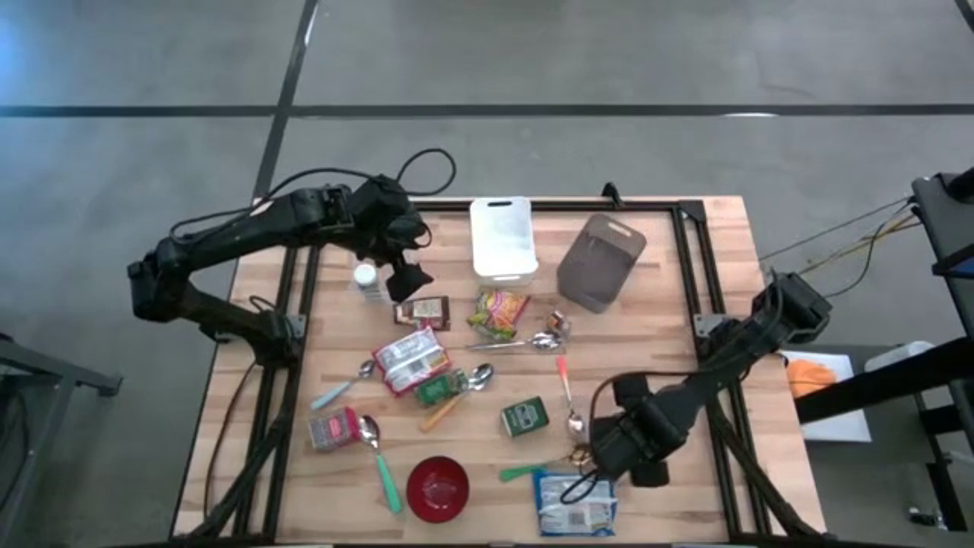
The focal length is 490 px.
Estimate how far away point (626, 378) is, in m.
0.86
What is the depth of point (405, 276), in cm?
76.5
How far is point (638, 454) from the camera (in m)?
0.71
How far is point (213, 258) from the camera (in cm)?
65.2
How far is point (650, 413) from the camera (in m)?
0.67
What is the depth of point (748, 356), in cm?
62.9
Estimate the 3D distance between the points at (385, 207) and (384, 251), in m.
0.11
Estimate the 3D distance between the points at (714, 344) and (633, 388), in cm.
19.6
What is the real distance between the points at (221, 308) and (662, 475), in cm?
77.6
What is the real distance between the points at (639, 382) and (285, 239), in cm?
62.4
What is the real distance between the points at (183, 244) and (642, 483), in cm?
77.8
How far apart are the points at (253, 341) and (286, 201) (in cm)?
34.9
